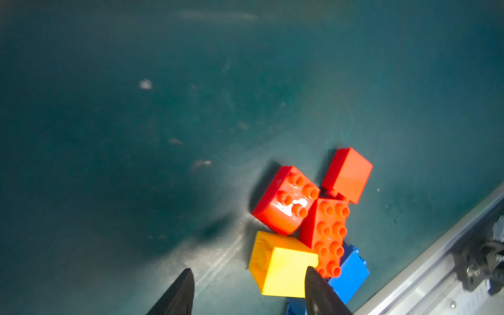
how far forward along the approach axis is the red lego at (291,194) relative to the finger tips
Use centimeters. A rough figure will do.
5 centimeters
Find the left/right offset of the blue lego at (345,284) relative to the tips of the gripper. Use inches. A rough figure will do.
right 3 inches
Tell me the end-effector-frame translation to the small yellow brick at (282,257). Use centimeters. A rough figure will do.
right 2 centimeters; down 2 centimeters; forward 2 centimeters
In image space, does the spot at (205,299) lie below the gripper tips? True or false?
true
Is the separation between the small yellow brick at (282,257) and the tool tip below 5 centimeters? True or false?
true
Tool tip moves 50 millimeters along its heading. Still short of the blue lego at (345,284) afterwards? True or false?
false
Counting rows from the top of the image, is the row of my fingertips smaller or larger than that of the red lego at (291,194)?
larger
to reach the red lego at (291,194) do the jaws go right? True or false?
true
